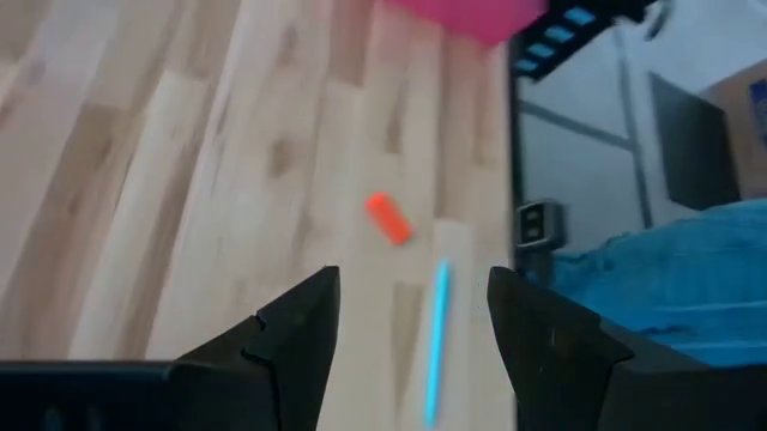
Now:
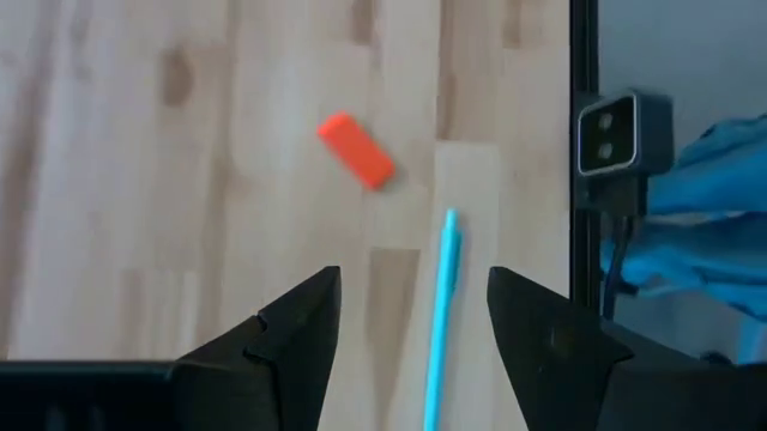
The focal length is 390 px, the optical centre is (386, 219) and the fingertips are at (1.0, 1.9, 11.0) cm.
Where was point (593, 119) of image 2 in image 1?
[525, 213]
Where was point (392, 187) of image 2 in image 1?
[408, 244]
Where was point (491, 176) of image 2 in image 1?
[466, 243]
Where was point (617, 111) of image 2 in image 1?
[538, 210]
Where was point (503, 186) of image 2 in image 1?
[473, 250]
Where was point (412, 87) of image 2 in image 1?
[421, 182]
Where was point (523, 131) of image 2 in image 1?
[483, 217]
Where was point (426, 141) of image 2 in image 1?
[427, 217]
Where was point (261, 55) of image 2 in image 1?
[332, 151]
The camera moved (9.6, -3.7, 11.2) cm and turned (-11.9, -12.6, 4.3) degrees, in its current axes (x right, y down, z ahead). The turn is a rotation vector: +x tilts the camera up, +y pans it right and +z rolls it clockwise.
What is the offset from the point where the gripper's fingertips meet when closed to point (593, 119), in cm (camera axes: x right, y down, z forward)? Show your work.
Same point in image 1: (525, 213)
Lens distortion: small
Corrected for the turn = (525, 213) rotated by (11.9, 12.6, -4.3) degrees = (634, 109)
Disparity in x = 634 − 593 = 41 px
Pixels from centre = 634 − 386 = 248 px
Depth = (focal length × move right − pixels from centre × move ahead) ÷ disparity = (390 × 9.6 − 248 × 11.2) ÷ 41 = (3744 − 2777.6) ÷ 41 = 966.4 ÷ 41 = 23.6 cm
Right of the camera ≈ 12.7 cm
Down from the camera ≈ -6.2 cm
From the fingertips = (right, down, depth) − fingertips = (12.7, -6.2, 23.6) − (1.0, 1.9, 11.0) = (11.7, -8.1, 12.6) cm
Would closing now pinch that exact spot? no
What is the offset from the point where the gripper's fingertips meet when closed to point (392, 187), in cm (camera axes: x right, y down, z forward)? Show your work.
Same point in image 1: (408, 244)
Lens distortion: small
Corrected for the turn = (408, 244) rotated by (11.9, 12.6, -4.3) degrees = (496, 157)
Disparity in x = 496 − 392 = 104 px
Pixels from centre = 496 − 386 = 110 px
Depth = (focal length × move right − pixels from centre × move ahead) ÷ disparity = (390 × 9.6 − 110 × 11.2) ÷ 104 = (3744 − 1232) ÷ 104 = 2512 ÷ 104 = 24.2 cm
Right of the camera = (x − centre x) × depth ÷ focal length = (392 − 386) × 24.2 ÷ 390 = 0.4 cm
Down from the camera = (y − centre y) × depth ÷ focal length = (187 − 219) × 24.2 ÷ 390 = -2.0 cm
From the fingertips = (right, down, depth) − fingertips = (0.4, -2.0, 24.2) − (1.0, 1.9, 11.0) = (-0.6, -3.9, 13.2) cm
Would closing now pinch that exact spot? no
